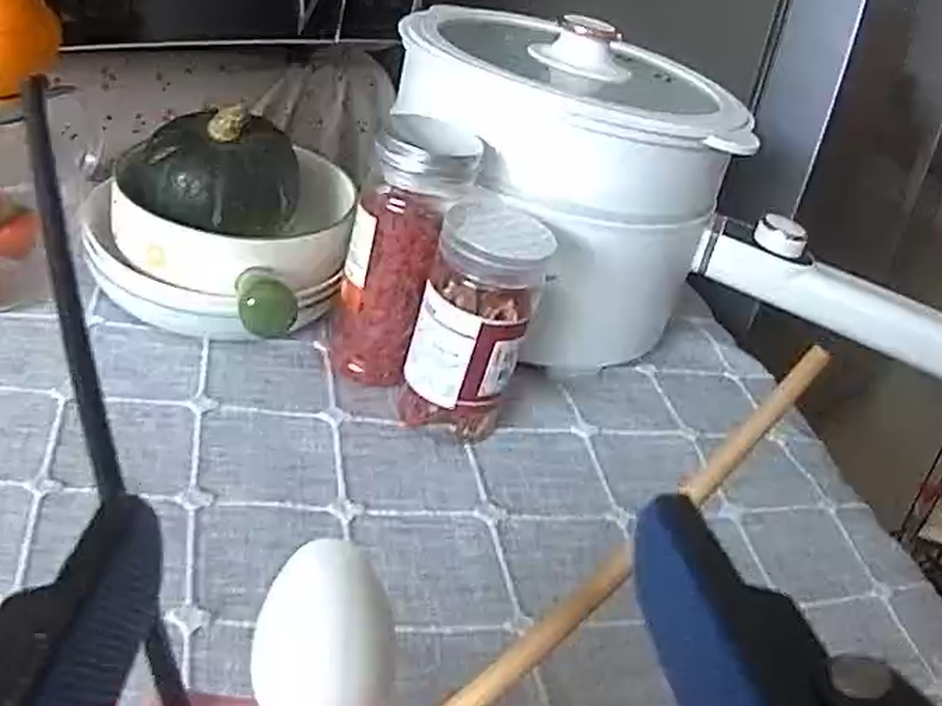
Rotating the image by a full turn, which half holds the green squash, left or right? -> Left.
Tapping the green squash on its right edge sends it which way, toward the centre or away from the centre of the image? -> Away from the centre.
